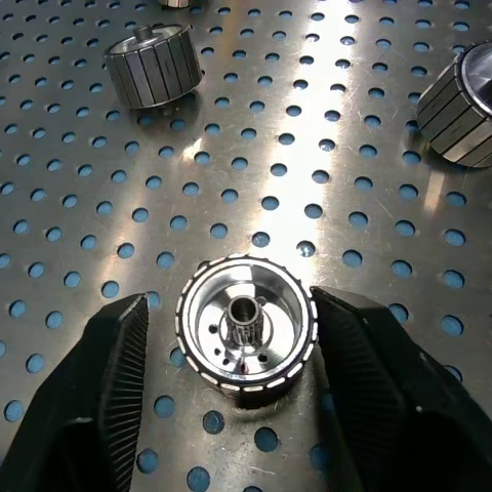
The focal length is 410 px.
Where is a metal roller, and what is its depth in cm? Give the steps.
Pixel: (246, 325)
Edges: (192, 278), (300, 372)
Size in the image = sqrt((300 - 192)**2 + (372 - 278)**2) = 143 px
Physical size ~ 3.6 cm
Depth = focal length * physical size / size in the image = 410 * 3.6 / 143 = 10.3 cm
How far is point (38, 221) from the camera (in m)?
0.156
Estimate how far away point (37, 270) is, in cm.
14.6
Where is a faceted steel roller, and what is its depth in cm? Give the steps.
Pixel: (153, 66)
Edges: (110, 77), (195, 52)
Size in the image = sqrt((195 - 110)**2 + (77 - 52)**2) = 89 px
Physical size ~ 3.6 cm
Depth = focal length * physical size / size in the image = 410 * 3.6 / 89 = 16.6 cm
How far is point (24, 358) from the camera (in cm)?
13.1
